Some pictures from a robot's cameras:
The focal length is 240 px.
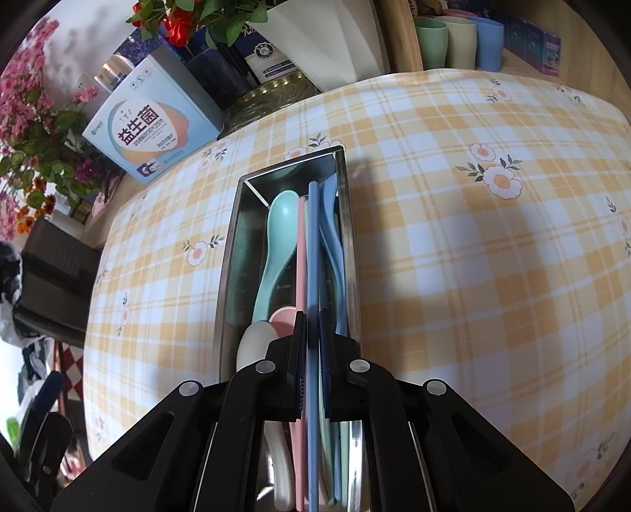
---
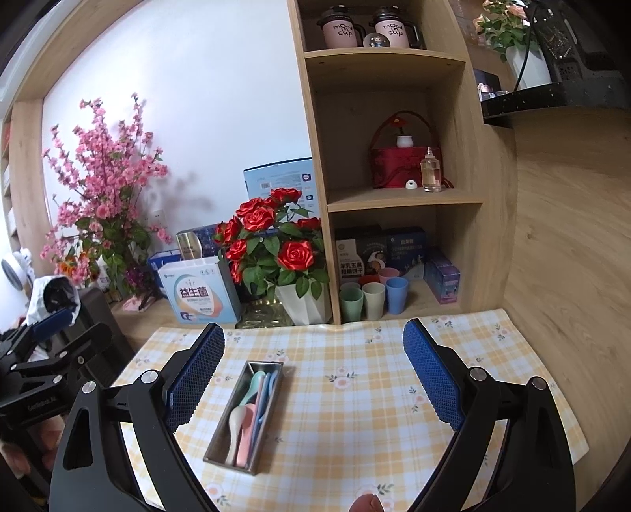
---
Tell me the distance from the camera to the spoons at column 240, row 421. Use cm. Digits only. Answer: 39
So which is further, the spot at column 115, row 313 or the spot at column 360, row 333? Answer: spot at column 115, row 313
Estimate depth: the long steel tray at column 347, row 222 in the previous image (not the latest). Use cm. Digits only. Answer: 15
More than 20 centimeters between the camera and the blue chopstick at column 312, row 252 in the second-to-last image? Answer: no
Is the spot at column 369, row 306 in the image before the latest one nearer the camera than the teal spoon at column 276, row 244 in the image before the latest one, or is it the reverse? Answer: spot at column 369, row 306 in the image before the latest one
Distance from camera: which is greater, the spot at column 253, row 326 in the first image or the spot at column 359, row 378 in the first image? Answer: spot at column 253, row 326 in the first image
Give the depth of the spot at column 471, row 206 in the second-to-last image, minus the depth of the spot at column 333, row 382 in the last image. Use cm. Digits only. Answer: -35
